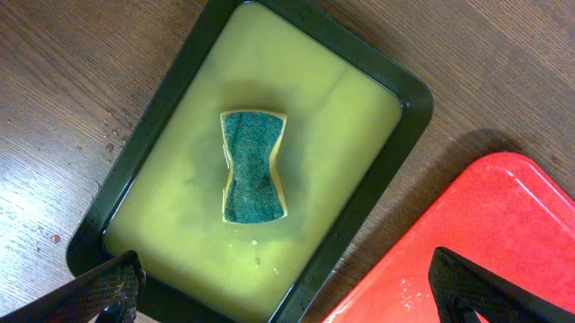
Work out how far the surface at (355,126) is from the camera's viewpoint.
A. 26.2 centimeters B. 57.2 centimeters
A. 26.2 centimeters
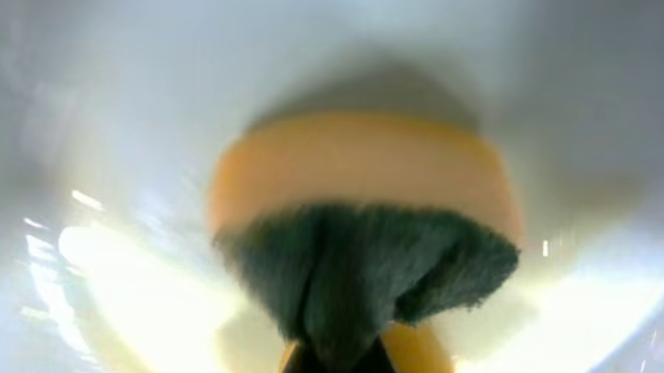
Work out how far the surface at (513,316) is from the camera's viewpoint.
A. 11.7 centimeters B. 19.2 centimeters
A. 11.7 centimeters
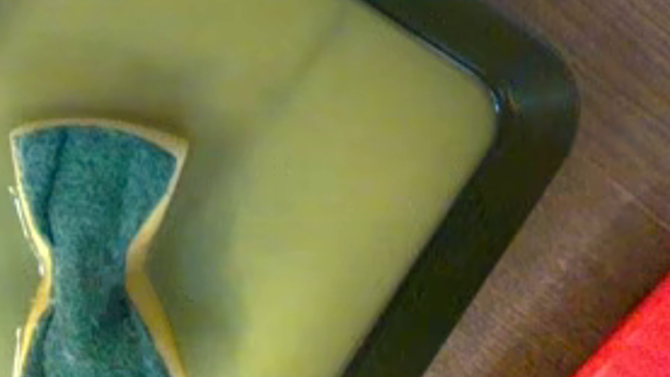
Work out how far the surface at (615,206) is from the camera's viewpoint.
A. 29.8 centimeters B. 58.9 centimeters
A. 29.8 centimeters
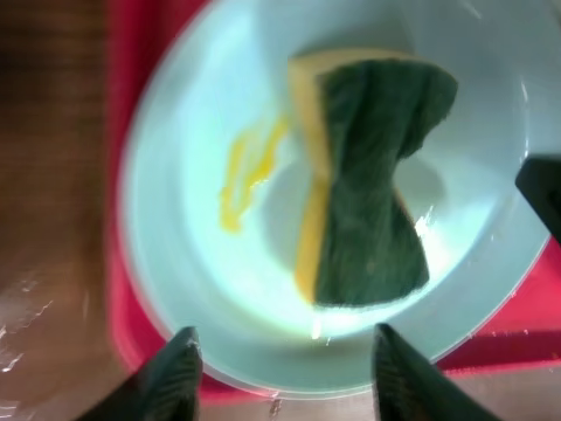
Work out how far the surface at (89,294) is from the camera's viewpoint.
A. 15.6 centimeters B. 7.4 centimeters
A. 15.6 centimeters
